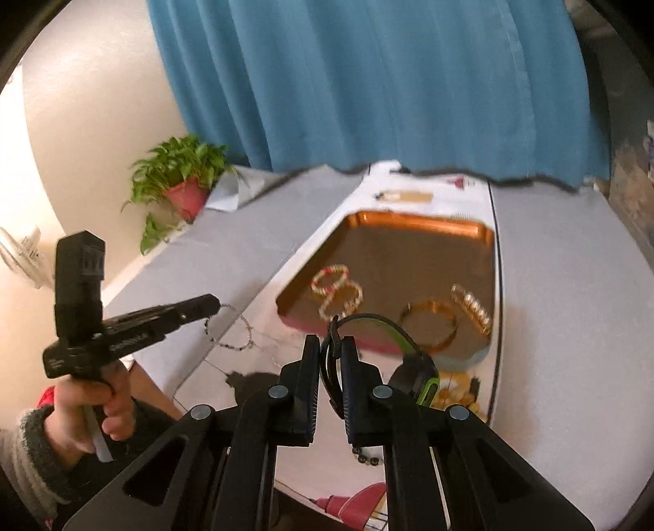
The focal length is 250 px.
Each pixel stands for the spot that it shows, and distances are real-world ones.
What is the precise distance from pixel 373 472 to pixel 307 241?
0.373 meters

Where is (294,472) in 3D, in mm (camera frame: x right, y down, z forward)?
(-28, 164, 162)

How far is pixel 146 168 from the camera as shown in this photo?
1.921 feet

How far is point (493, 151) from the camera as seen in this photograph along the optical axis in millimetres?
387

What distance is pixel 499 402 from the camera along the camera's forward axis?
0.159 metres

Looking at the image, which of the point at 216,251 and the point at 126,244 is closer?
the point at 216,251

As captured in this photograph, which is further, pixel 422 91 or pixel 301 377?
pixel 422 91

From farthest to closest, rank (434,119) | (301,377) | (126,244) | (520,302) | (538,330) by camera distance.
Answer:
(126,244)
(434,119)
(520,302)
(538,330)
(301,377)

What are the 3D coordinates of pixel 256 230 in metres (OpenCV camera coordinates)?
(-0.161, -0.102, 0.546)

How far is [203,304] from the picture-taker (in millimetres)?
214

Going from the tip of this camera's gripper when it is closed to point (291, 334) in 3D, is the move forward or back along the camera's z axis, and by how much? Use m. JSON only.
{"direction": "forward", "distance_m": 0.158}

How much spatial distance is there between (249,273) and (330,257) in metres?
0.143

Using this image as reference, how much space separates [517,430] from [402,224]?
1.156 feet

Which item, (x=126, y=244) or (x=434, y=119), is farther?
(x=126, y=244)

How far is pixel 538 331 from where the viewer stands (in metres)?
0.192

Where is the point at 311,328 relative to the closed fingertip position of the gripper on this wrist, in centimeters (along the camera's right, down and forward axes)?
(-1.9, 2.2, 14.8)

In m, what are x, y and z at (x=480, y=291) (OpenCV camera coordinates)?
(0.181, 0.019, 0.258)

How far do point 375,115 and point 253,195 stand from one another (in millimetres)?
424

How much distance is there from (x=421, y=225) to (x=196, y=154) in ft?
2.057

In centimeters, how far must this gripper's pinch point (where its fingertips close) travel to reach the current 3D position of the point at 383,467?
12.3

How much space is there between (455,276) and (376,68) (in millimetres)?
525

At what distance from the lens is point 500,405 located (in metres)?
0.157

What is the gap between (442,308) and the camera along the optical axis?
257 millimetres

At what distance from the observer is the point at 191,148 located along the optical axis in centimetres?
60.0

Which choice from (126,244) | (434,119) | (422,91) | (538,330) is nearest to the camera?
(538,330)

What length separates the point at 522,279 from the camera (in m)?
0.250

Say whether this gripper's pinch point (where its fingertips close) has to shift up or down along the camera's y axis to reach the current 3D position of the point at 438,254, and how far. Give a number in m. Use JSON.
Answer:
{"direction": "up", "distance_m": 0.067}
